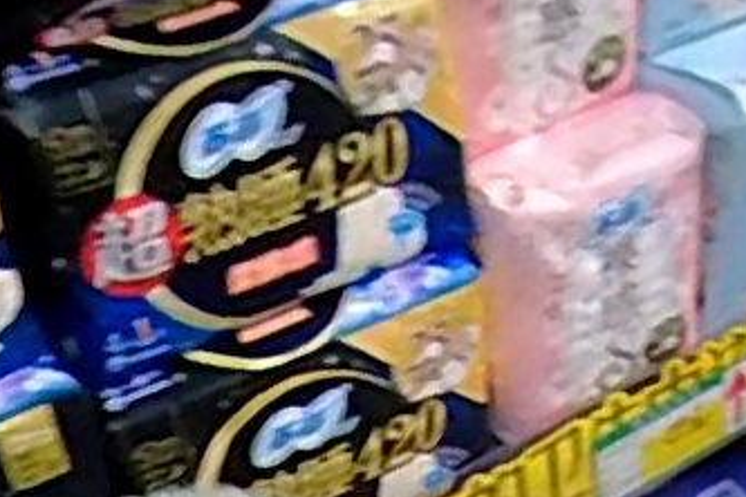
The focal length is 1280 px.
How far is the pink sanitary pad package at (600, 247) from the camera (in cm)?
48.2
